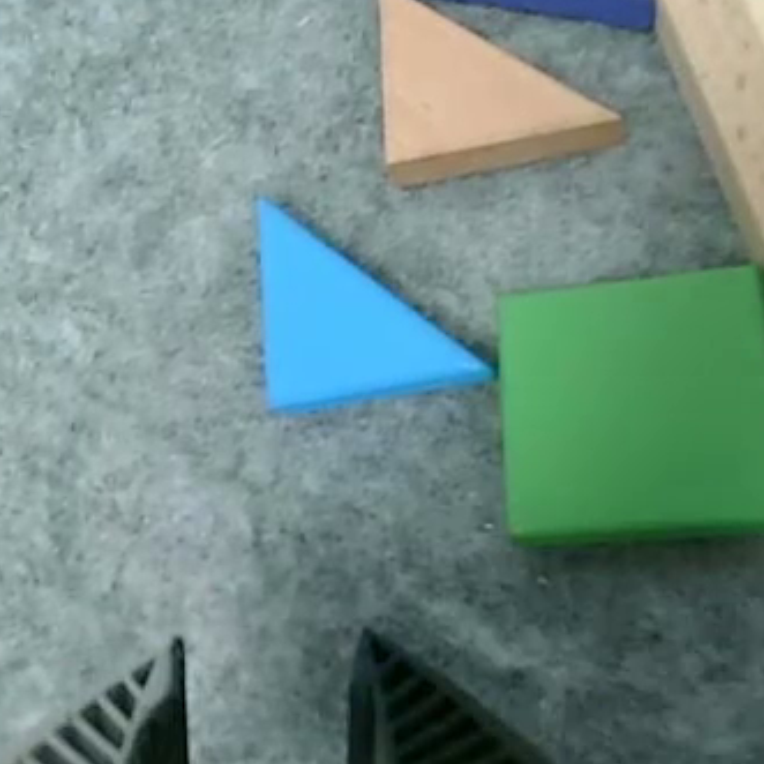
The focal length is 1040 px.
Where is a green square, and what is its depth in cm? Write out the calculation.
Location: (645, 428)
Opposite edges: (634, 282), (651, 537)
Span in pixels = sqrt((651 - 634)**2 + (537 - 282)**2) = 256 px
Real span ~ 3.2 cm
Depth = focal length * real span / span in pixels = 1040 * 3.2 / 256 = 13.0 cm
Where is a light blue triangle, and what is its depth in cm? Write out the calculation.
Location: (340, 342)
Opposite edges: (285, 409), (380, 284)
Span in pixels = sqrt((380 - 285)**2 + (409 - 284)**2) = 157 px
Real span ~ 2.1 cm
Depth = focal length * real span / span in pixels = 1040 * 2.1 / 157 = 13.9 cm
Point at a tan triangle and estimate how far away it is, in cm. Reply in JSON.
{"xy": [469, 107], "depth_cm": 14.6}
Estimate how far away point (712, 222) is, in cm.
13.5
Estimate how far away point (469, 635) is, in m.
0.132
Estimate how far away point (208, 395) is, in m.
0.150
